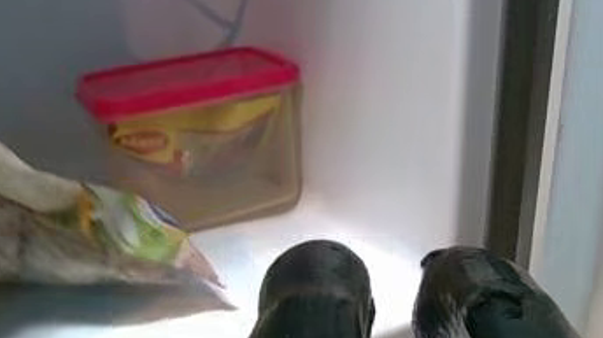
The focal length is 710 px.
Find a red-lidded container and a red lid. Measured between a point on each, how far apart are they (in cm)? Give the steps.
Red-lidded container: at (202, 125), depth ~ 33.9 cm
Red lid: at (202, 77), depth ~ 33.9 cm
Difference across the image ~ 2.3 cm
Depth difference = 33.9 - 33.9 = 0.0 cm
Total distance = sqrt(difference across the image**2 + depth difference**2) = sqrt(2.3**2 + 0.0**2) = 2.3 cm
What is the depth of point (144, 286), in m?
0.275
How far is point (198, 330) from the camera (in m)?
0.252
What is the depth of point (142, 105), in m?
0.323
